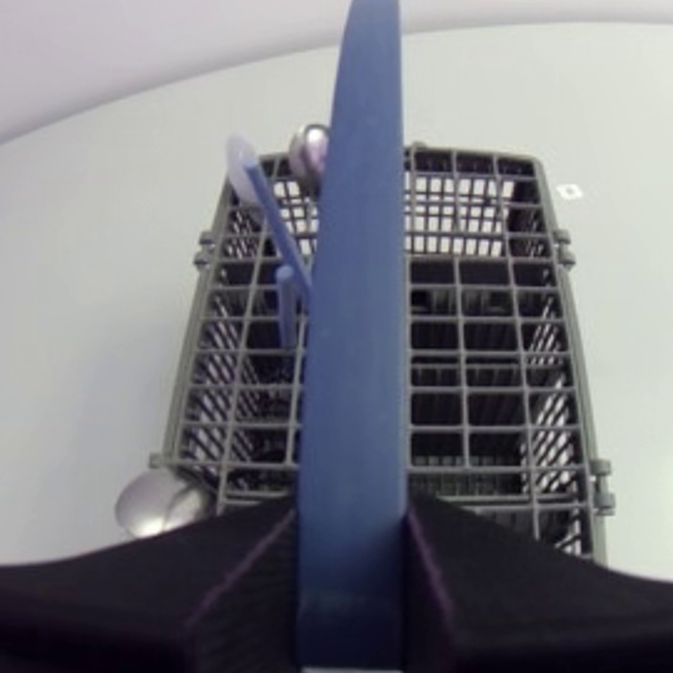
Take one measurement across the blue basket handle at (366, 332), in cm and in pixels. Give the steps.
True span ≈ 1.8 cm
Edge pixels: (307, 332), (405, 332)
Span in pixels = 405 - 307 = 98 px
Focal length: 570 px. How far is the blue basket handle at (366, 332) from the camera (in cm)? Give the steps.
Depth = focal length * true span / span in pixels = 570 * 1.8 / 98 = 10.5 cm
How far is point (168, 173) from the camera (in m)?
0.433
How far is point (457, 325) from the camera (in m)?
0.223
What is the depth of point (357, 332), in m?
0.106
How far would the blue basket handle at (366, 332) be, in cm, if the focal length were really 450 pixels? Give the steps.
Depth = focal length * true span / span in pixels = 450 * 1.8 / 98 = 8.3 cm
